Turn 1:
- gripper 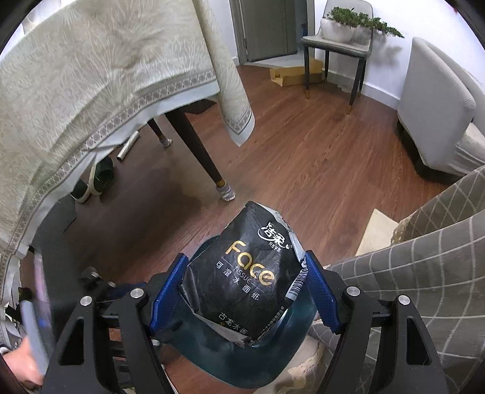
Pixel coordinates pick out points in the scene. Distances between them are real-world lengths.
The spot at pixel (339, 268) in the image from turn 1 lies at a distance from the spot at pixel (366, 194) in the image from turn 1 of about 19.4 in.
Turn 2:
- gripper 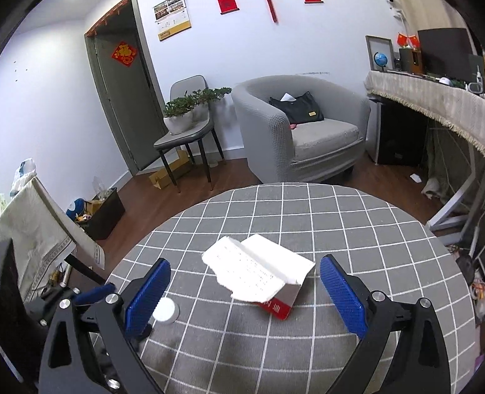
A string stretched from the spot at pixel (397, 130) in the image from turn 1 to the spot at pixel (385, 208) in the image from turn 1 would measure 27.3 in.
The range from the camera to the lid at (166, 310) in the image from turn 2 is 6.4 in.
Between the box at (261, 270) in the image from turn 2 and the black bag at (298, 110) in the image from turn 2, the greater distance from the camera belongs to the black bag.
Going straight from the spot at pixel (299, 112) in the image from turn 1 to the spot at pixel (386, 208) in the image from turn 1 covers 28.3 in.
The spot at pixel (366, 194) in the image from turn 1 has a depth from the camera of 25.6 in.
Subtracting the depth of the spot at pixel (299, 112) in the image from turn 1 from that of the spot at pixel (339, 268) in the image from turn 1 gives -28.2 in.
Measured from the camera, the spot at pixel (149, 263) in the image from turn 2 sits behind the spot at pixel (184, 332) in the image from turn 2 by 3.4 in.
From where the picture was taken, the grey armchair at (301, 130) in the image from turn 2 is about 37.5 in away.
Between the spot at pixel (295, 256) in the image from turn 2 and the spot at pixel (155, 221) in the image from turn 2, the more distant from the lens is the spot at pixel (155, 221) in the image from turn 2.
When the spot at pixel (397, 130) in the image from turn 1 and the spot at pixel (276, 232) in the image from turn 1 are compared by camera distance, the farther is the spot at pixel (397, 130) in the image from turn 1.
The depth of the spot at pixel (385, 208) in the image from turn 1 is 23.6 in.
